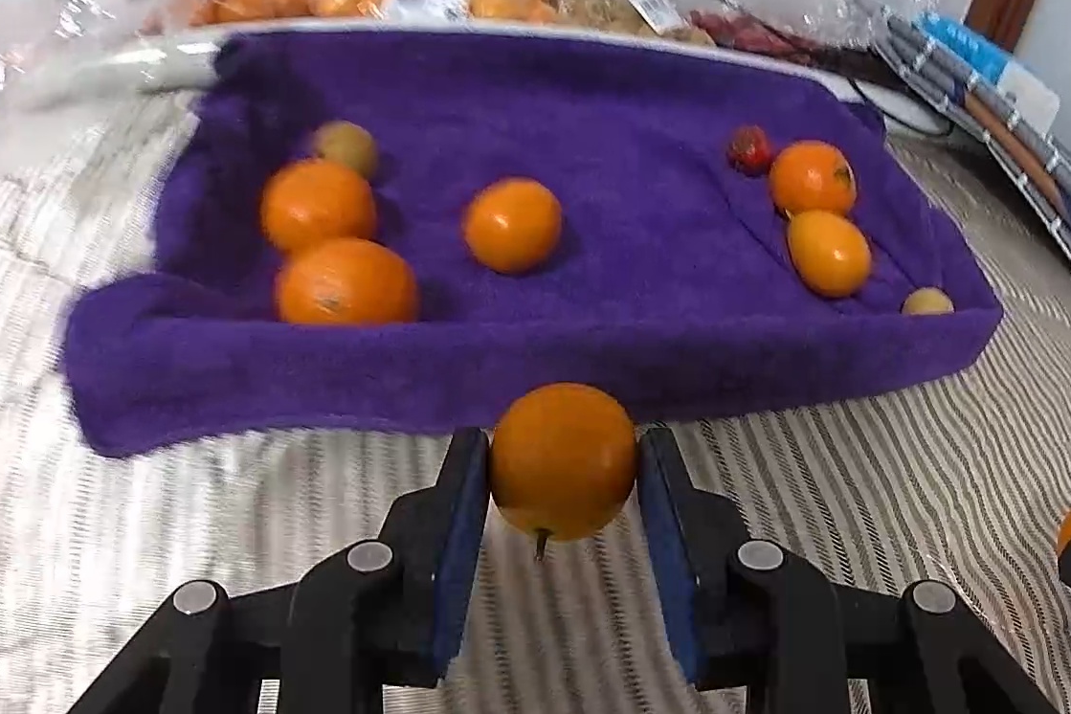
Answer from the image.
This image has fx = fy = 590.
[INFO] larger camera distance the small red fruit @ (749, 150) or the oval orange fruit @ (510, 220): The small red fruit.
[INFO] the oval orange fruit @ (510, 220) width: 0.04 meters.
[INFO] closer to viewer the tangerine @ (345, 280) vs the purple towel: The tangerine.
[INFO] measured distance the purple towel @ (669, 298) to the oval orange fruit @ (510, 220): 0.07 meters.
